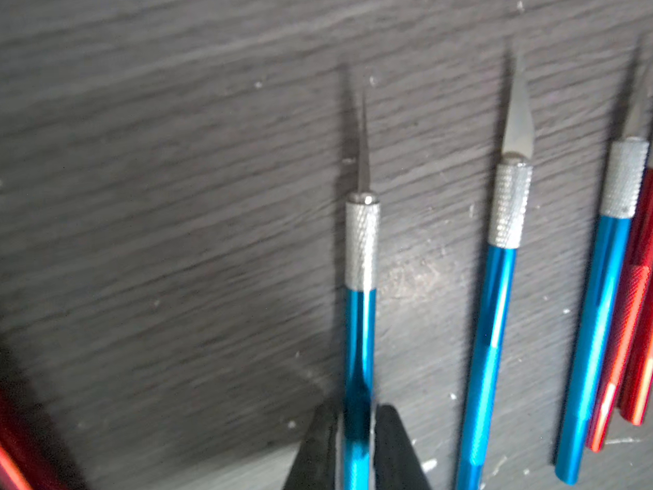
estimated depth of the bare-bladed blue knife near x=361, y=310 (centimetres):
8.5
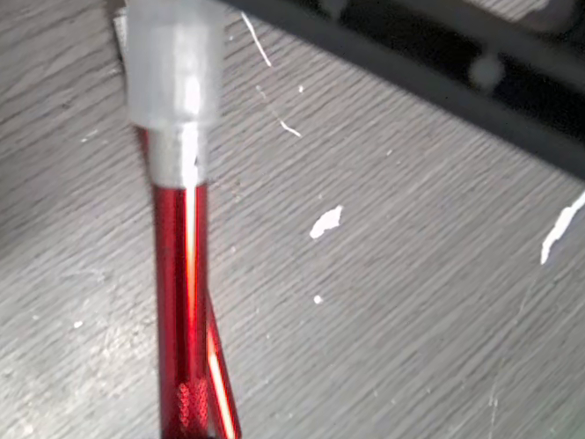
estimated depth of pixel x=546, y=407 (centimetres):
26.5
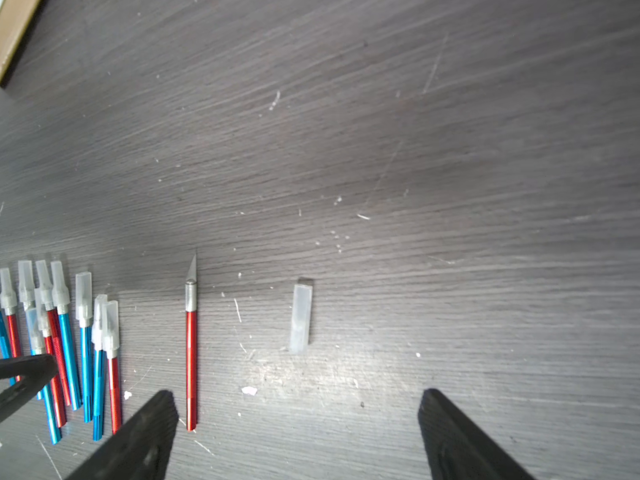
estimated depth of the capped knives near x=56, y=336 (centimetres):
26.6
